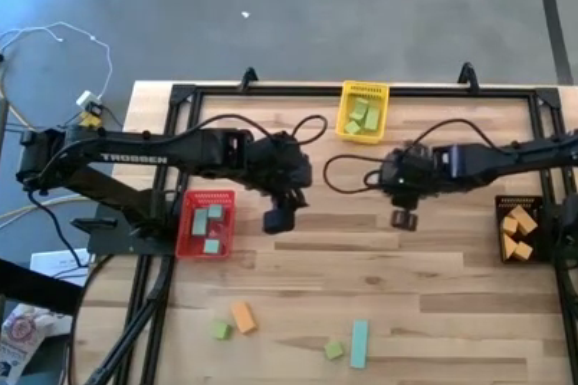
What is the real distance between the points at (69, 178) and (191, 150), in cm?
18.1
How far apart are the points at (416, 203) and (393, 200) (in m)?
0.047
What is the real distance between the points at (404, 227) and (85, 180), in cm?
57.0
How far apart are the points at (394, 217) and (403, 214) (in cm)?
1.8
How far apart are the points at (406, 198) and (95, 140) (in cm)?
55.5
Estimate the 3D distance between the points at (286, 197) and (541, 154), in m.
0.444
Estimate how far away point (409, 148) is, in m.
0.930
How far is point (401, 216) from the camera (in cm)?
89.5
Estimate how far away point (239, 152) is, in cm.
74.3
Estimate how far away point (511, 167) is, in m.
0.726
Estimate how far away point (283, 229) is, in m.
0.832
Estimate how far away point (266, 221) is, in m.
0.838
